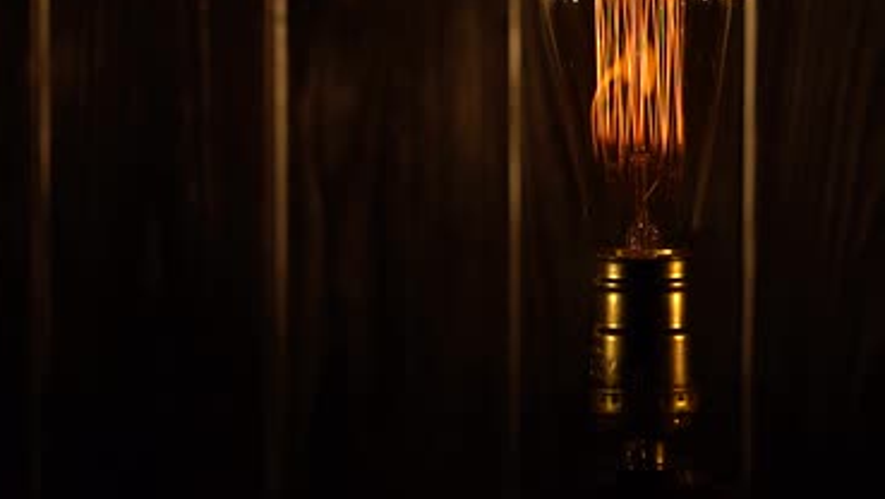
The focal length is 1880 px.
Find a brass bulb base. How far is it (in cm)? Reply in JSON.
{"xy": [641, 361], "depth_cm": 59.6}
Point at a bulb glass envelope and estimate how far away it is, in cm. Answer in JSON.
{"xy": [639, 70], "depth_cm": 62.2}
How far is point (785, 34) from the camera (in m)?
0.691
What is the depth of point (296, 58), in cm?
69.8
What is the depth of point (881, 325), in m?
0.692
